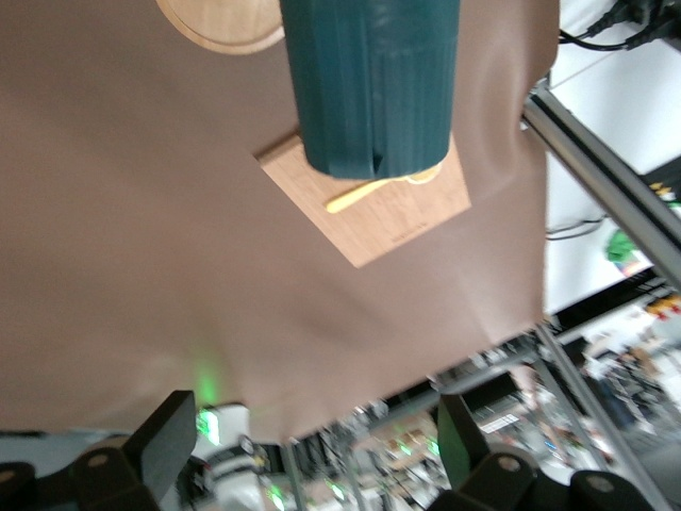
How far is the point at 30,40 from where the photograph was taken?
1.115ft

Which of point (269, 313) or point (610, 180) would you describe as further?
point (269, 313)

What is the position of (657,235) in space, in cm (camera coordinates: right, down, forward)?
(34.5, -2.7, 45.1)

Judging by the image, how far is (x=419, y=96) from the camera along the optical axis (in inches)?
6.53

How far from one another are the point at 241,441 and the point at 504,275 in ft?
2.774

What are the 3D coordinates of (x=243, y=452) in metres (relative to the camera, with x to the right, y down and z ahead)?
(-0.274, 0.524, 1.115)

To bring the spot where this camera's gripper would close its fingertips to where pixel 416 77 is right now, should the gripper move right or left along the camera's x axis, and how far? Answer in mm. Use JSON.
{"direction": "right", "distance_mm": 38}

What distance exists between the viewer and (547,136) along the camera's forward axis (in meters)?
0.560

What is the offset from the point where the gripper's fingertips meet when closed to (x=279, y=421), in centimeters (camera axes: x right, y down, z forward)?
(-22.3, 51.8, 132.0)

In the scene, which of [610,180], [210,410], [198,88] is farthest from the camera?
[210,410]

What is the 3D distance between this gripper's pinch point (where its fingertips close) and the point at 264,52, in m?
0.373

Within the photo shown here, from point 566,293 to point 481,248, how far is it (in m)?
0.709

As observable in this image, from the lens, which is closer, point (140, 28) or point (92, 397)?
point (140, 28)

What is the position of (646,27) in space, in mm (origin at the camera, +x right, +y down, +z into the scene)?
(348, -268, 472)

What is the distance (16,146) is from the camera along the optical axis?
1.324ft

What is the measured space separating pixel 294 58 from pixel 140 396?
982mm

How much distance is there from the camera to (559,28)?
49.8 centimetres

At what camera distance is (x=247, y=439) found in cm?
115.3

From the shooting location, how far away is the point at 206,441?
111.6 cm

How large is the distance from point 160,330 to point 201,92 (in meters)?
0.483

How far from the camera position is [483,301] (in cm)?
119.4

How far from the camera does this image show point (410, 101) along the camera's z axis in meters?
0.165

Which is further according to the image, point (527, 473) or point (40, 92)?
point (40, 92)

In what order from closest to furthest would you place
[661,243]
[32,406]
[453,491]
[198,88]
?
[453,491] < [198,88] < [661,243] < [32,406]

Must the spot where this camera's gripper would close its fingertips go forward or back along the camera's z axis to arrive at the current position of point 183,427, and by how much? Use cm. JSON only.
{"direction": "back", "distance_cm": 2.5}

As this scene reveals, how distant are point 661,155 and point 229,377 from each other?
3.664 feet

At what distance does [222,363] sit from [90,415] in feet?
1.056
